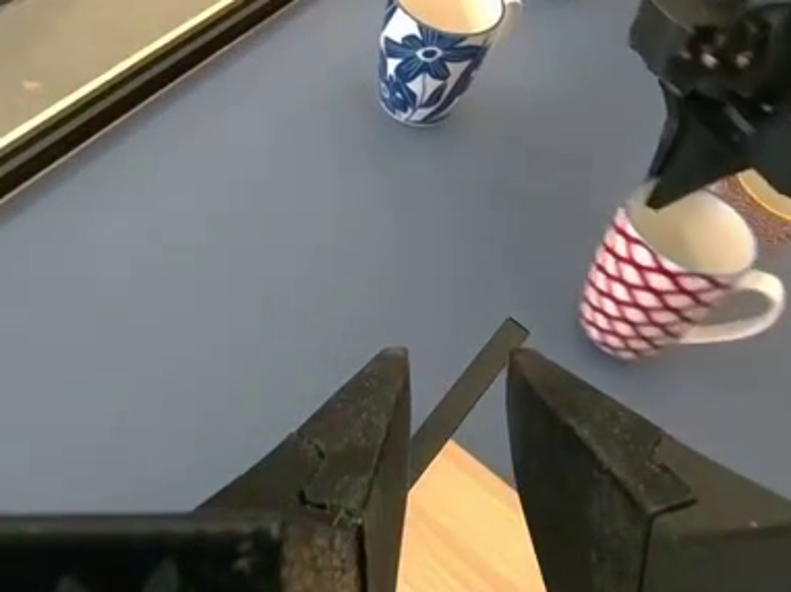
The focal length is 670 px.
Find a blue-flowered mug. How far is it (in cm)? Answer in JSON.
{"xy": [450, 13], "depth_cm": 50.8}
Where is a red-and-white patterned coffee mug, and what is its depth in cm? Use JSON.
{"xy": [676, 253], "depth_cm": 42.4}
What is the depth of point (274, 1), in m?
0.590
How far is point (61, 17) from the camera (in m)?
1.701
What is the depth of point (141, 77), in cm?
51.6
